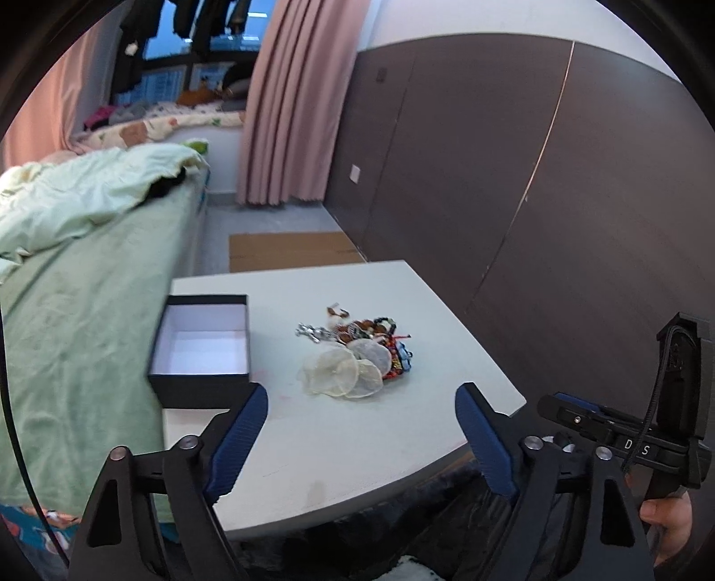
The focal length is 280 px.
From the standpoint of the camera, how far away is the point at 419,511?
0.543 metres

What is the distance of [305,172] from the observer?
62.83 inches

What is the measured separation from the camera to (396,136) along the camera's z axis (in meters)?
1.040

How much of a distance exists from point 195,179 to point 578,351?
1279 millimetres

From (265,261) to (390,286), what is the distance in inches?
36.08

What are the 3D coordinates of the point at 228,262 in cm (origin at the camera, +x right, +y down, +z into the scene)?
(-60.8, -22.3, 116.0)

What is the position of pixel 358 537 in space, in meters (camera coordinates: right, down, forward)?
(-0.004, 0.516, 0.468)

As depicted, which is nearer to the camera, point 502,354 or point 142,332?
point 142,332

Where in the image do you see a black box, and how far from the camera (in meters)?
[201, 349], 0.288 meters

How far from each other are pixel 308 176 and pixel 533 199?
1.436 m

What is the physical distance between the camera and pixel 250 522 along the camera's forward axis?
6.52 inches

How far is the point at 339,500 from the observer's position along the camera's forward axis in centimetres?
20.1

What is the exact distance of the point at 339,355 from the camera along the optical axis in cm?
28.7

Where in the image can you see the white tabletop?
[340,452]

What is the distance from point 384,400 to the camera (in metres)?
0.301

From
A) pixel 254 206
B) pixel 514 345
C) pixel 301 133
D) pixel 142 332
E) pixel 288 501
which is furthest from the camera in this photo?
pixel 254 206

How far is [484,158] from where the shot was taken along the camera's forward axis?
2.246 feet

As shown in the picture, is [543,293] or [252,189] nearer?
[543,293]

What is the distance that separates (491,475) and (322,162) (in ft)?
6.088
